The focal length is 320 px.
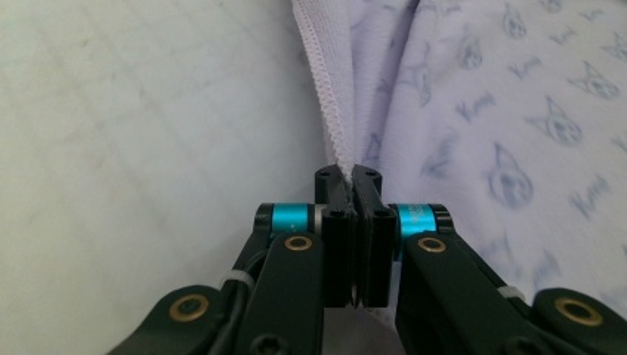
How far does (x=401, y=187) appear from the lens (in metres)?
0.11

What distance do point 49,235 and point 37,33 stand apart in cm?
9.8

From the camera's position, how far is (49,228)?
9.6 cm

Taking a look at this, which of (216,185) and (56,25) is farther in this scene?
(56,25)

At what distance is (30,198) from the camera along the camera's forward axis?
0.10 meters

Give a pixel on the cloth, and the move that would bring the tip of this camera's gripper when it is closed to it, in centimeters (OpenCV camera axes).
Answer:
[502, 111], offset (8.1, -3.9, 3.9)

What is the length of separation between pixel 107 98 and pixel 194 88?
3.3cm

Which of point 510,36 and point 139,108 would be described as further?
point 510,36

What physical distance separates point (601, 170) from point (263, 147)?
0.15 meters

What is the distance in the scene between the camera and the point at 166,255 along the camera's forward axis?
3.86 inches

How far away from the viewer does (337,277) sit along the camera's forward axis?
0.08 m

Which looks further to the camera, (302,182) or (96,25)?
(96,25)

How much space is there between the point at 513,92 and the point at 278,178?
0.435 feet

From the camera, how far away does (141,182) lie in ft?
0.36

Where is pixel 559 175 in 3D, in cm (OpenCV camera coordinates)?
(10.3, -0.1, 13.3)

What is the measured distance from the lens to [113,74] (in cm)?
13.2

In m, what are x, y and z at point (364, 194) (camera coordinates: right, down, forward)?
(0.013, 0.004, 0.083)

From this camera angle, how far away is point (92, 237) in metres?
0.10
